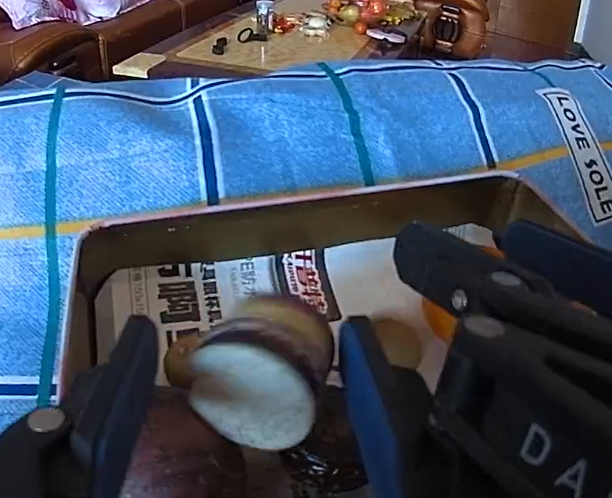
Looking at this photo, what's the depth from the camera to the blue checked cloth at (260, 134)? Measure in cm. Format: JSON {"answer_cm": 23}
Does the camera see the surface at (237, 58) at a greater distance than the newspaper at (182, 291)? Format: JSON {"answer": true}
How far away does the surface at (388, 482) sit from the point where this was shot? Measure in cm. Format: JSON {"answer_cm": 7}
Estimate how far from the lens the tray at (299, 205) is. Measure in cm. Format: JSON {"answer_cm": 19}
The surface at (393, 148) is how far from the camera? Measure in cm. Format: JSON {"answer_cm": 25}
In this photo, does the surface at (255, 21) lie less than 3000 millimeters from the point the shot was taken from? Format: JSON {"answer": true}
